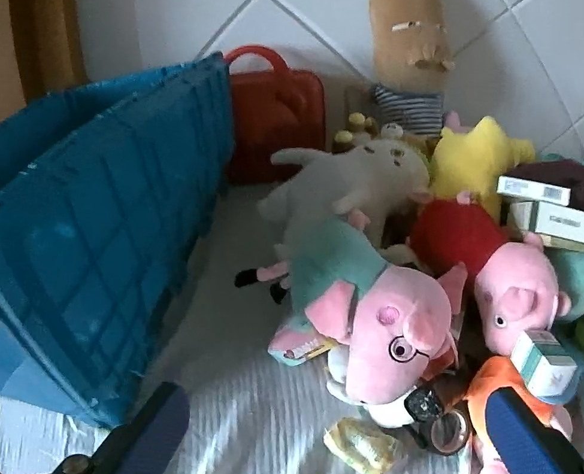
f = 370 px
What is the depth value of the point at (426, 29)?
0.594m
What is the depth value of the point at (185, 132)?
0.442m
What is the depth value of the point at (490, 356)?
0.361m
